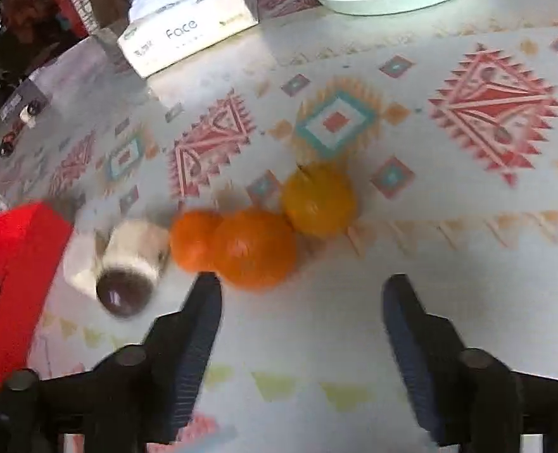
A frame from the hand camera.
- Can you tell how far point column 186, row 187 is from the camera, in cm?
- Roughly 24.6 cm from the viewpoint.
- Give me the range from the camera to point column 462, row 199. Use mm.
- Depth: 157 mm.
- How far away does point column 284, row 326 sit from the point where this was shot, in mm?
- About 164 mm from the camera.
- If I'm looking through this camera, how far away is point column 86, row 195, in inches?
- That's 11.9 in.
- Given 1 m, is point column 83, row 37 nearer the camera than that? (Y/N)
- N
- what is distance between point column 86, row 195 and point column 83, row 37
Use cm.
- Just about 285.4 cm.
